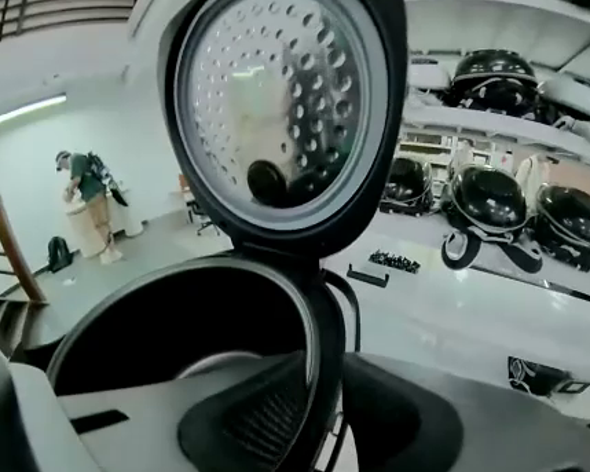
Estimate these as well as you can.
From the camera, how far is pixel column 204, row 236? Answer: Looks like 3.408 m.
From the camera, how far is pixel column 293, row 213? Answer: Looks like 0.205 m.
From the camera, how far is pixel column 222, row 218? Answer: Looks like 0.257 m.
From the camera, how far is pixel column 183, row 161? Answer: Looks like 0.249 m.
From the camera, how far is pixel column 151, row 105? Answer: Looks like 3.097 m.
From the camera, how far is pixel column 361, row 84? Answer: Looks like 0.114 m.
